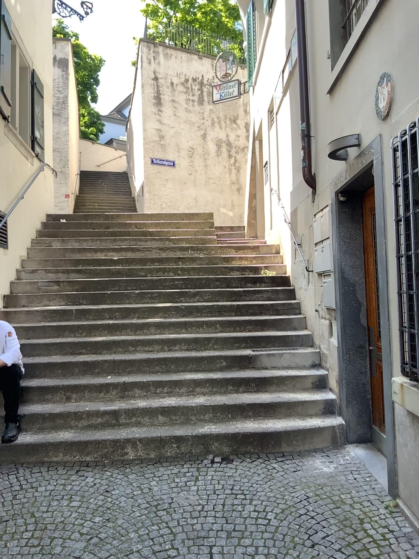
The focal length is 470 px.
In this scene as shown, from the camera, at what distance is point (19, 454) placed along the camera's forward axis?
363 centimetres

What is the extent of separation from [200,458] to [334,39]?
3676mm

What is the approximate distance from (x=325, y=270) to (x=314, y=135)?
4.58 feet

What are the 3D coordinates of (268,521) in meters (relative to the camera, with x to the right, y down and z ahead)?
(0.35, 1.45, 2.78)

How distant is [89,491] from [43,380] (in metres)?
1.54

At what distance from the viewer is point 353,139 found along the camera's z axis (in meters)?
3.41

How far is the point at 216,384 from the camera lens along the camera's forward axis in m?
4.52

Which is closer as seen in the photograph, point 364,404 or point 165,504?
point 165,504

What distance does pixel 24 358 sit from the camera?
15.5ft

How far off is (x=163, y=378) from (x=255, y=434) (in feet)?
3.72

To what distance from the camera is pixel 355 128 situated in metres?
3.37

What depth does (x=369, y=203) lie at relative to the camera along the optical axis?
3.55 meters

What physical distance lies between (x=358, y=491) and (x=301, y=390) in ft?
4.37

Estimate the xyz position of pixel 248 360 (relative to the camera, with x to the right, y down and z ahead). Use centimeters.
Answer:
(40, 85, 482)

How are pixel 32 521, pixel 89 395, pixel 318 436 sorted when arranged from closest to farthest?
pixel 32 521, pixel 318 436, pixel 89 395

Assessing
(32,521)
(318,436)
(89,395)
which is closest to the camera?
(32,521)

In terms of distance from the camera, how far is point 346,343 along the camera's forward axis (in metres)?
4.00

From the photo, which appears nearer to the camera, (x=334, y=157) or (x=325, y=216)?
(x=334, y=157)

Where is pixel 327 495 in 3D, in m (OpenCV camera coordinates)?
(0.76, 1.42, 3.04)

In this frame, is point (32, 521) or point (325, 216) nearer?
point (32, 521)

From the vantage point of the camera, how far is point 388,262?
283 centimetres

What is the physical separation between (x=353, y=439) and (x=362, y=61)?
2.96 m

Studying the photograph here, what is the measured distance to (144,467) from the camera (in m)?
3.58
